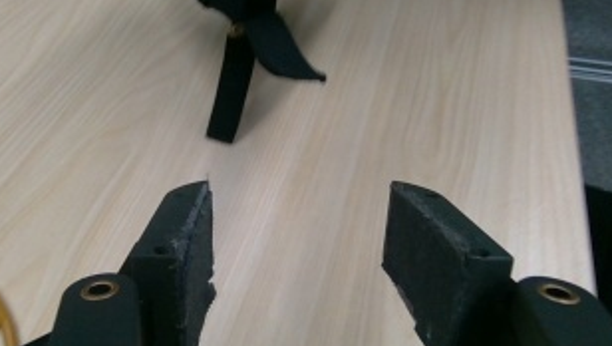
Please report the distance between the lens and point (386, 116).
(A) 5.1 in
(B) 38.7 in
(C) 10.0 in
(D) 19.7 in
C

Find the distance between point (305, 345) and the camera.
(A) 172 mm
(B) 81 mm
A

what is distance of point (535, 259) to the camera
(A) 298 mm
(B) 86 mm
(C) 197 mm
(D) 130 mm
C

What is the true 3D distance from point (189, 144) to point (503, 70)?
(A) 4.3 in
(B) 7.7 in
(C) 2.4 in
B

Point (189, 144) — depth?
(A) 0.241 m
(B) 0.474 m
A

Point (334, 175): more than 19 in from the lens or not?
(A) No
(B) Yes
A

